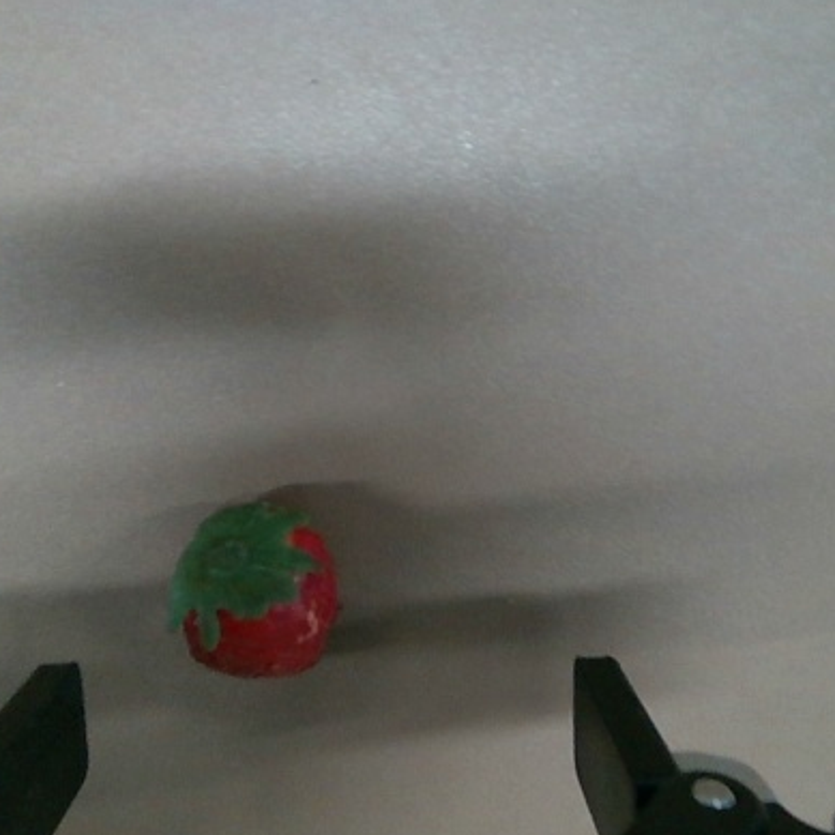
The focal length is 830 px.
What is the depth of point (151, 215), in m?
0.16
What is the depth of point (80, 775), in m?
0.15
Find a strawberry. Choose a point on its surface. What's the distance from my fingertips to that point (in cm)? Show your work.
Where the fingertips would meet: pixel (330, 675), depth ≈ 16.4 cm
Strawberry: pixel (254, 584), depth ≈ 15.1 cm
Forward = object depth − fingertip depth = 15.1 − 16.4 = -1.3 cm
Right of the fingertips ≈ -1.3 cm
Down from the fingertips ≈ -2.1 cm
Distance = √(forward² + right² + down²) = √((-1.3)² + (-1.3)² + (-2.1)²) = 2.8 cm
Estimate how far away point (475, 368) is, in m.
0.16
